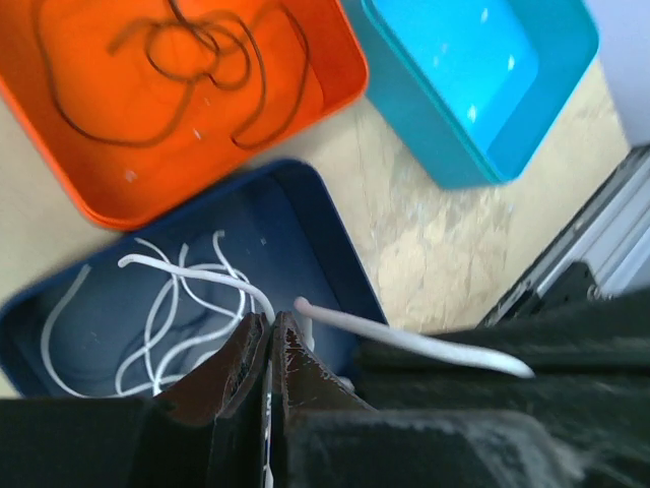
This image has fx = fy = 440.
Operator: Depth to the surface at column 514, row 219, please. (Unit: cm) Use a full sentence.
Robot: From the viewpoint of this photo, the surface at column 514, row 219 is 42.7cm away.
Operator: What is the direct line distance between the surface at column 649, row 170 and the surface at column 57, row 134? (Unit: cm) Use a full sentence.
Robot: The Euclidean distance from the surface at column 649, row 170 to the surface at column 57, row 134 measures 61.0cm.
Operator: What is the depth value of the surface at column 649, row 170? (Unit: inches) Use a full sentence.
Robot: The range from the camera to the surface at column 649, row 170 is 21.1in.
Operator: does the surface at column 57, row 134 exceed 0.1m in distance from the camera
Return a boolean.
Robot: True
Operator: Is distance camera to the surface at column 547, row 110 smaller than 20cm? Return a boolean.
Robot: False
